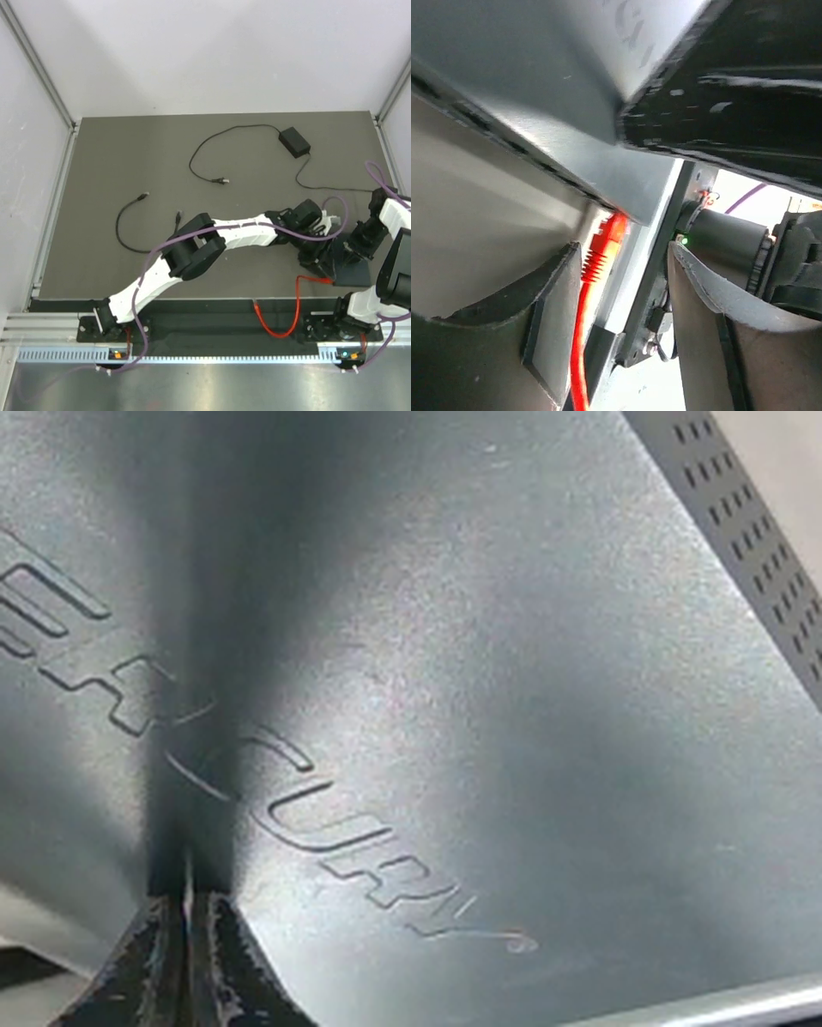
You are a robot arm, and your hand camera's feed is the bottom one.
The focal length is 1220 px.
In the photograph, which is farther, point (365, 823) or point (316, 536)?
point (365, 823)

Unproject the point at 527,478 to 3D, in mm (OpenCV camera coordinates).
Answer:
(8, -17, 91)

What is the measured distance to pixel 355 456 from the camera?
0.089 m

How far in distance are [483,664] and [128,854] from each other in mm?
51

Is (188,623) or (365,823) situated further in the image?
(365,823)

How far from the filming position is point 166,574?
0.323 feet

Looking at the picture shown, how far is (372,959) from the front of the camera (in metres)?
0.158

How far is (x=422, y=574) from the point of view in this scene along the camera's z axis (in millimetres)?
99

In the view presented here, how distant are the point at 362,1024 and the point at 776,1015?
100 mm

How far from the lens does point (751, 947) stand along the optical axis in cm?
15.6

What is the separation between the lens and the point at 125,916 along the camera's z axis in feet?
0.486

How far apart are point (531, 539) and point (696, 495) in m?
0.013

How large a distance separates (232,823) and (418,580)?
0.043 meters

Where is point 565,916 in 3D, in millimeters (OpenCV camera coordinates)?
(18, 24, 149)

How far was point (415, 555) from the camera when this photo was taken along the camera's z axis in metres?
0.098

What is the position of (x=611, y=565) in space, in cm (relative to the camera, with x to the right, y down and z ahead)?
(1.5, -1.2, 9.9)

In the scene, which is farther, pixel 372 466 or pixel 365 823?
pixel 365 823

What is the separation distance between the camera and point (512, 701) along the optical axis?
114 millimetres

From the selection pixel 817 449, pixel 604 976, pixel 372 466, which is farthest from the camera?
pixel 604 976

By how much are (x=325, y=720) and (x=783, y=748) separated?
0.141 ft

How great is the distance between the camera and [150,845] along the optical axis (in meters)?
0.134

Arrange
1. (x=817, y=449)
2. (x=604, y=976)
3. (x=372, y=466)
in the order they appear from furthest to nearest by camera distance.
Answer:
(x=604, y=976) > (x=817, y=449) > (x=372, y=466)
